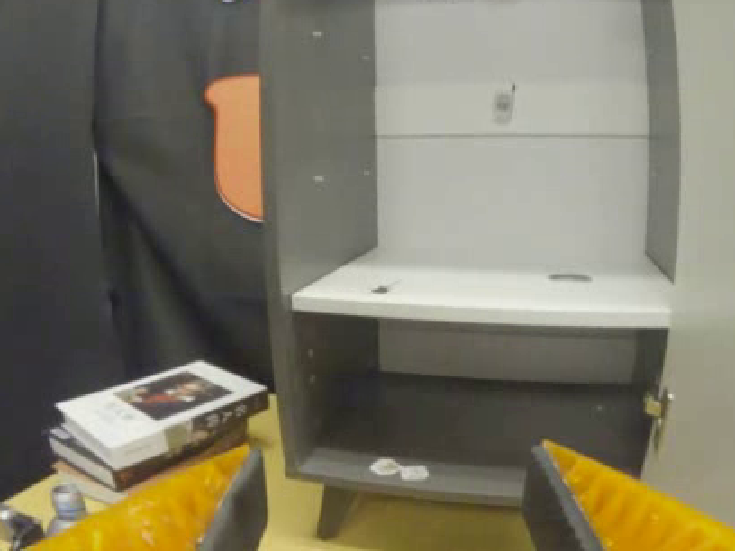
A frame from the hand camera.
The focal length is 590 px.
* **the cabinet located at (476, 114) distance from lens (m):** 0.695
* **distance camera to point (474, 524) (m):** 0.611
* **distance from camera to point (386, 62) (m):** 0.719
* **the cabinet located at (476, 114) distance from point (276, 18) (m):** 0.320
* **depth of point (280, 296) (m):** 0.532
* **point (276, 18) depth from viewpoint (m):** 0.467
